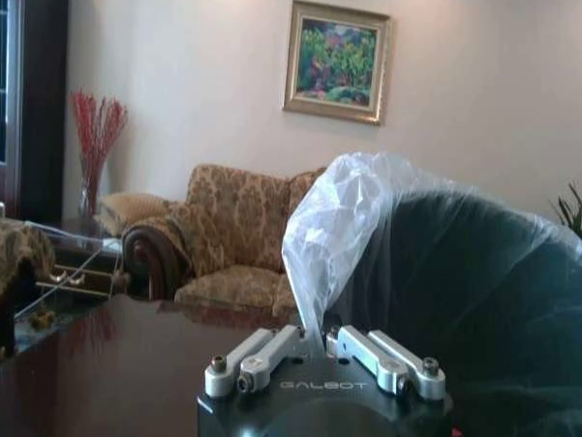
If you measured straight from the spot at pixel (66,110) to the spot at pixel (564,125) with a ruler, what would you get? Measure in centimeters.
407.1 cm.
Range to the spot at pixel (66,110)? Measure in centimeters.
259.6 cm.
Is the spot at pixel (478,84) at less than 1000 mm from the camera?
No.
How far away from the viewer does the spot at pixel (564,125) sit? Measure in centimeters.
249.9 cm.
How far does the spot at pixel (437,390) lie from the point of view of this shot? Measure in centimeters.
13.0 cm.
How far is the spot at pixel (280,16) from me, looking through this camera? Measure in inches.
98.6 in.
